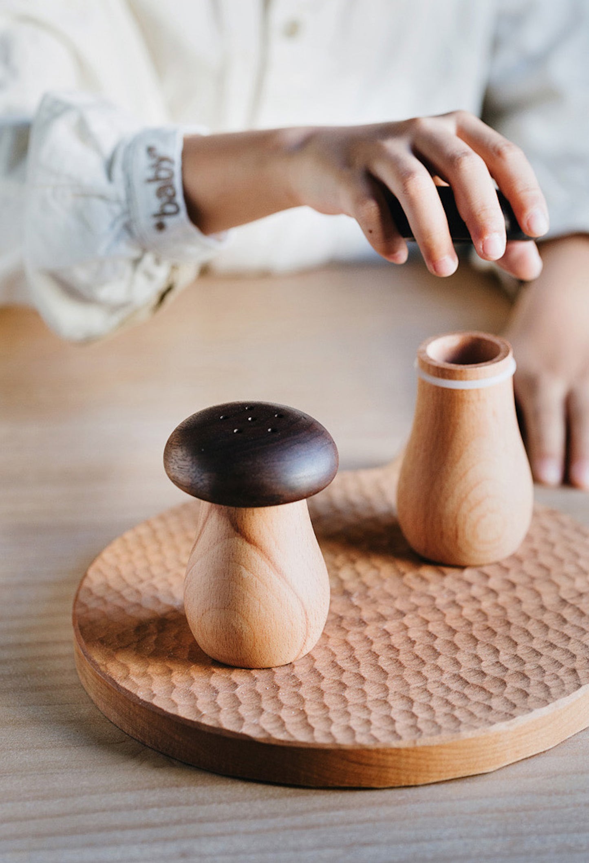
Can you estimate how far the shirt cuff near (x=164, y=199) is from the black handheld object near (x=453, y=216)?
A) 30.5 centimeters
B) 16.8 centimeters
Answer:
B
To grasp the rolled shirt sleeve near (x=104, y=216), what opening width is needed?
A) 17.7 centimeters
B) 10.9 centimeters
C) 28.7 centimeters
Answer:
B
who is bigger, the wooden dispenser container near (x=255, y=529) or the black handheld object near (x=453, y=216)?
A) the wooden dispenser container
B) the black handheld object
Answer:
A
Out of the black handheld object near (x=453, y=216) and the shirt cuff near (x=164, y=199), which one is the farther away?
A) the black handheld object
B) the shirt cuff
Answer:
B
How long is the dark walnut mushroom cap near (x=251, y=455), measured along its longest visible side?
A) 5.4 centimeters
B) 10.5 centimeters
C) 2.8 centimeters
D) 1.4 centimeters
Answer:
A
